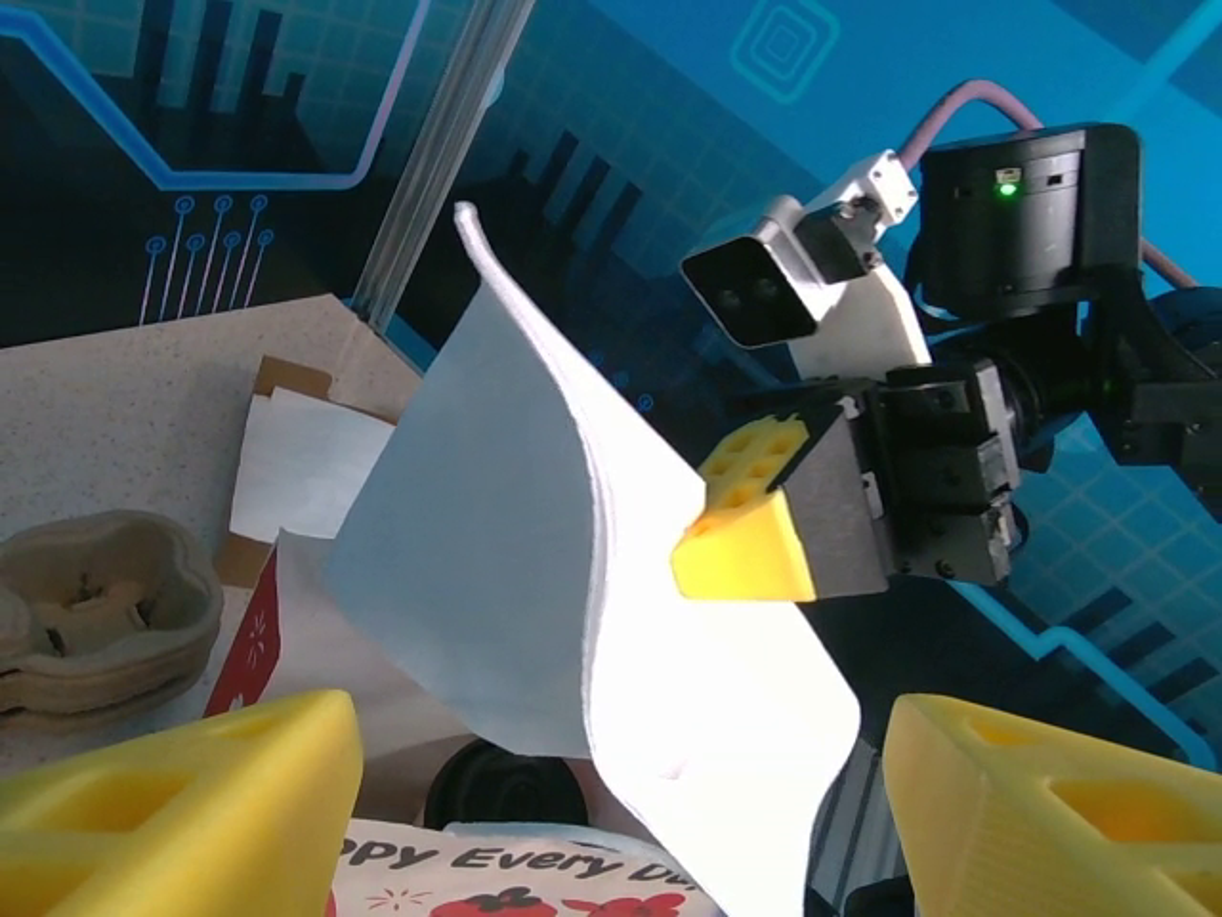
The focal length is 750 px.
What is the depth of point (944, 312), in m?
0.28
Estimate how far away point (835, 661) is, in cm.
77.8
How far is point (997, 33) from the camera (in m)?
0.56
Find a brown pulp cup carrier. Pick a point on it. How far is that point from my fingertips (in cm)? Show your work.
Where the fingertips would meet: at (621, 730), depth ≈ 9.3 cm
Brown pulp cup carrier: at (111, 600), depth ≈ 43.6 cm
Forward = object depth - fingertip depth = 43.6 - 9.3 = 34.3 cm
Right of the fingertips ≈ -29.7 cm
Down from the fingertips ≈ 5.1 cm
Total distance = √(forward² + right² + down²) = √(34.3² + (-29.7)² + 5.1²) = 45.7 cm
